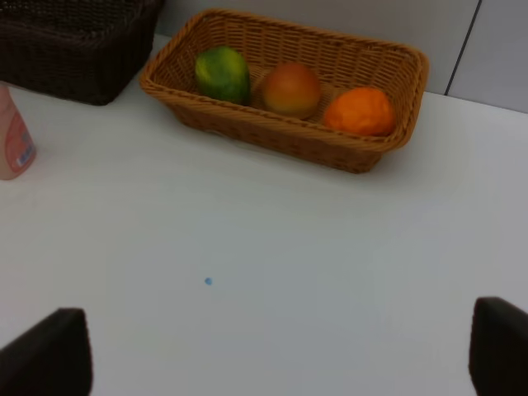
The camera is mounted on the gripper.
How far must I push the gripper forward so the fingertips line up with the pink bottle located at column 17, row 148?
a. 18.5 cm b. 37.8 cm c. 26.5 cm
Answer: b.
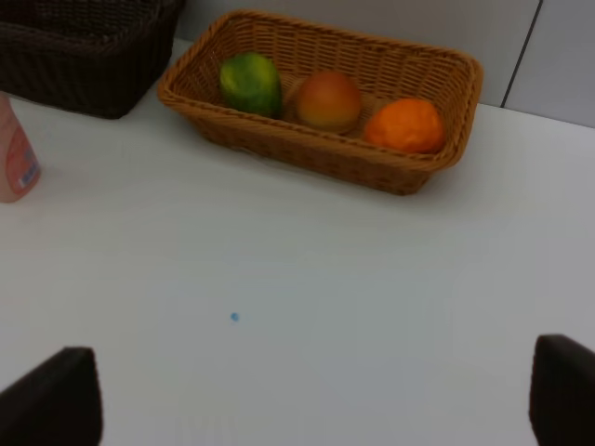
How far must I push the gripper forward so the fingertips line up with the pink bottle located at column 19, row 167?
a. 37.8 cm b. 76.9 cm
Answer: a.
